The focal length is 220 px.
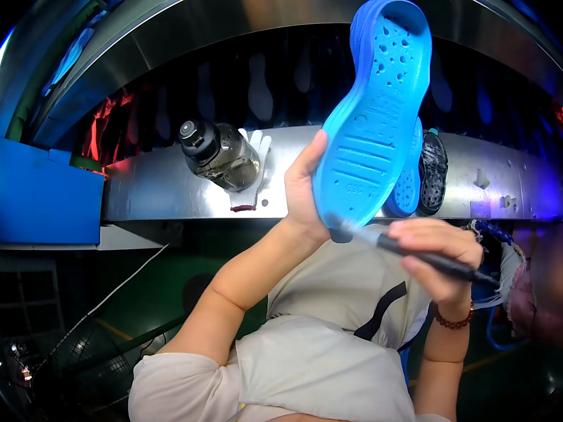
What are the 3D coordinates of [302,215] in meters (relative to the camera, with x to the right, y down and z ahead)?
(0.020, 0.004, 0.210)

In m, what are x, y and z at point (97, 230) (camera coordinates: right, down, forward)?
(-0.709, 0.062, 0.612)

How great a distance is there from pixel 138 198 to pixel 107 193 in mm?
226

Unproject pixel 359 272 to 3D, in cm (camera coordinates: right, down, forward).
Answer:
(14.2, 11.2, 36.8)

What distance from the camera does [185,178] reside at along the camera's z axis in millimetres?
589

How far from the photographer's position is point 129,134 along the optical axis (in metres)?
0.719

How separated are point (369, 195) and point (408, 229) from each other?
0.214ft

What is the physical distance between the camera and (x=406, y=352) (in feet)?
1.577

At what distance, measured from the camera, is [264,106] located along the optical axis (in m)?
0.585

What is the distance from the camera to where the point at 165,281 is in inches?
50.95

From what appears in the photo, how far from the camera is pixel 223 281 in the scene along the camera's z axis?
0.951 ft

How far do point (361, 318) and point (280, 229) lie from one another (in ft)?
0.767

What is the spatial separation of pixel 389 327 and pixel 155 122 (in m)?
0.955

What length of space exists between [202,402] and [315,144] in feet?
0.793

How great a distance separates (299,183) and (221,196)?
39.8cm

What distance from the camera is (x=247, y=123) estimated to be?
0.608 meters

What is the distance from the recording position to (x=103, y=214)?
66.7cm

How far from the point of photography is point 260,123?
61.1 centimetres
